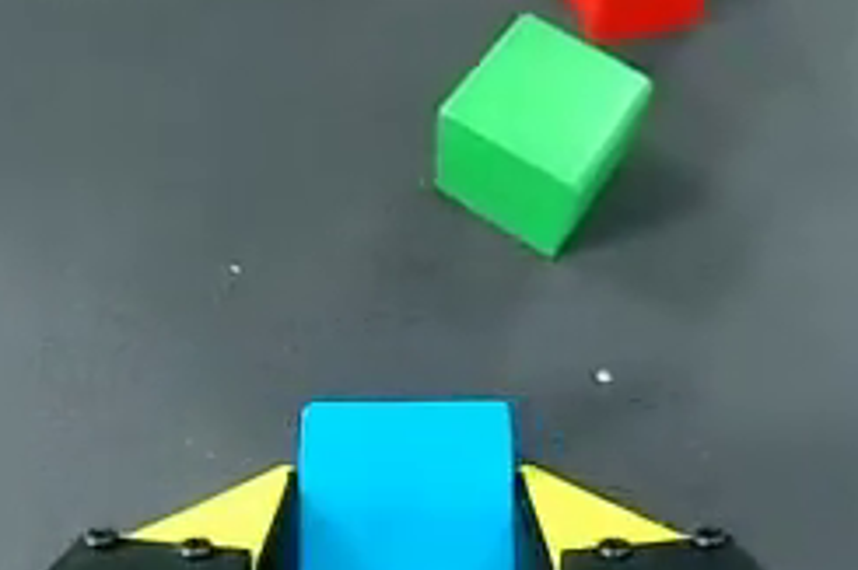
<question>If the arm must stay on the far side of the green cube seen at column 537, row 127 from the blue cube seen at column 404, row 480, which side of the green cube seen at column 537, row 127 should it be on, left or right? Format: JSON</question>
<answer>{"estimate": "right"}</answer>
<question>Always grabbing the leftmost remaining item in view, which of the blue cube seen at column 404, row 480 or the green cube seen at column 537, row 127 gets picked second? Format: JSON</question>
<answer>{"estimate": "the green cube"}</answer>
<question>If you convert top-origin pixel y to y-up coordinates using y' = height - y, which has the smaller y', the blue cube seen at column 404, row 480 or the green cube seen at column 537, row 127? Format: JSON</question>
<answer>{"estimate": "the blue cube"}</answer>
